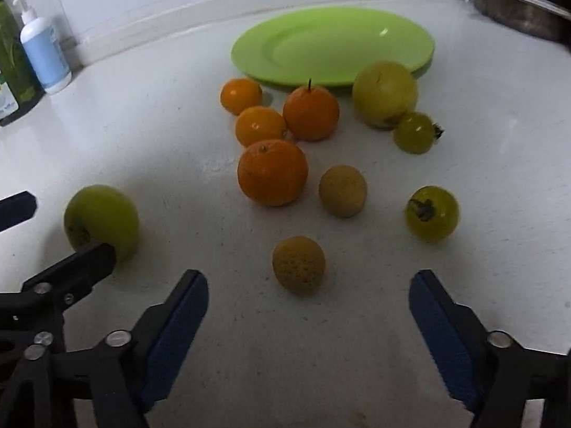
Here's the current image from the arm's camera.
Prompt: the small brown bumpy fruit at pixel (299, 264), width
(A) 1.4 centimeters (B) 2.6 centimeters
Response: B

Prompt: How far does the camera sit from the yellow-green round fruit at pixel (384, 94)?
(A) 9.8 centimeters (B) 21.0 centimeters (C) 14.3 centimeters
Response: B

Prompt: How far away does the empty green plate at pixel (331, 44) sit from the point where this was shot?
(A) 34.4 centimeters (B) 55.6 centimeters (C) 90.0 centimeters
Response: A

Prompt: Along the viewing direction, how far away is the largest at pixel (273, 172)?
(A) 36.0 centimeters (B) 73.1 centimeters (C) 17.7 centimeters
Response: C

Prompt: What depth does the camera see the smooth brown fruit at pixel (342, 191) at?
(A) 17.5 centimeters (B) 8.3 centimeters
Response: A

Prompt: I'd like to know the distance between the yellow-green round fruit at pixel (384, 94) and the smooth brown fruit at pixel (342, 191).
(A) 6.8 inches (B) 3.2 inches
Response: B

